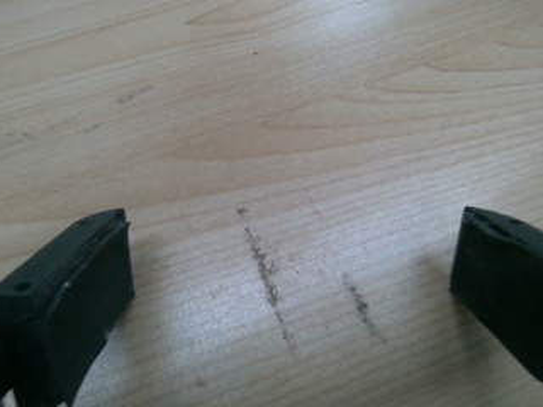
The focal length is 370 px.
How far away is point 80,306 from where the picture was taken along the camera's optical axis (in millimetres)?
65

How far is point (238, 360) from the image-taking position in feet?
0.300

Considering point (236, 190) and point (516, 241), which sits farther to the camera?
point (236, 190)

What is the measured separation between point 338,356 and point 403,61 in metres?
0.103

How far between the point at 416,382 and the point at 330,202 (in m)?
0.051

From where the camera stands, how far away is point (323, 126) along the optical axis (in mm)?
122

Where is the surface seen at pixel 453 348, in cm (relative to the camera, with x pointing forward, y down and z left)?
(9.5, 3.7, -4.6)

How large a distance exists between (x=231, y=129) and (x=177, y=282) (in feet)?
0.170

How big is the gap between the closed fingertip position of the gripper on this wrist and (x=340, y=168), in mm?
26

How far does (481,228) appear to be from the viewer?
0.079 meters

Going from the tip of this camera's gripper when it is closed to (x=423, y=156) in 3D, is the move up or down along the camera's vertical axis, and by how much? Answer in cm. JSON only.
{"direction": "up", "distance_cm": 2.2}

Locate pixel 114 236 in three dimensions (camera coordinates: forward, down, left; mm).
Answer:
(76, 7, 33)

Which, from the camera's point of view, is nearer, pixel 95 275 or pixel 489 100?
pixel 95 275

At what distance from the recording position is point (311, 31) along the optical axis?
0.458 feet

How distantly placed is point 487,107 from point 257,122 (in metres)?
0.078

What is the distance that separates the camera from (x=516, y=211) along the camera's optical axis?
0.112 metres

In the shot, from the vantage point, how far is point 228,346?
93 mm

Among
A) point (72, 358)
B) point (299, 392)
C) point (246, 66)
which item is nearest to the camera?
point (72, 358)

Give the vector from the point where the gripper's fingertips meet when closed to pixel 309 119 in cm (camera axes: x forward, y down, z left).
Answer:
(0.9, -3.5, -0.9)

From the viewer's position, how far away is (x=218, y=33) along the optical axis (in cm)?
13.7

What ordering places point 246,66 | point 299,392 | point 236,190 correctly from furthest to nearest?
1. point 246,66
2. point 236,190
3. point 299,392

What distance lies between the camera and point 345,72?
132 millimetres

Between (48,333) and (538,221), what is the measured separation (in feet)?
0.416

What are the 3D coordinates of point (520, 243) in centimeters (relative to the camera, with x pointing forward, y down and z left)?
(7.2, 0.8, -4.7)

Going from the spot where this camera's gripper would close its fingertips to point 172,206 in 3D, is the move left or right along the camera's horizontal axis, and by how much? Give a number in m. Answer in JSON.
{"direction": "left", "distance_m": 0.033}

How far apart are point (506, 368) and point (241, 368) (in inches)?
2.58
